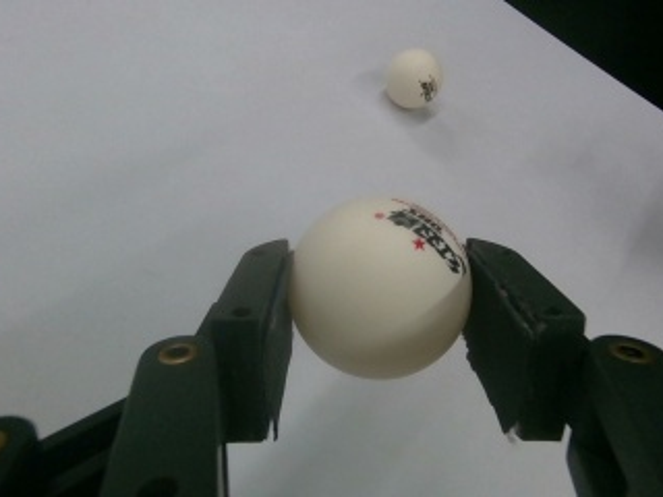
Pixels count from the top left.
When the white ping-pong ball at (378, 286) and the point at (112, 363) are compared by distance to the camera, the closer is the white ping-pong ball at (378, 286).
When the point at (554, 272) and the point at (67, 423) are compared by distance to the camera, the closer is the point at (67, 423).
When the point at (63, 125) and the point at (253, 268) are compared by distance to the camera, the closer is the point at (253, 268).
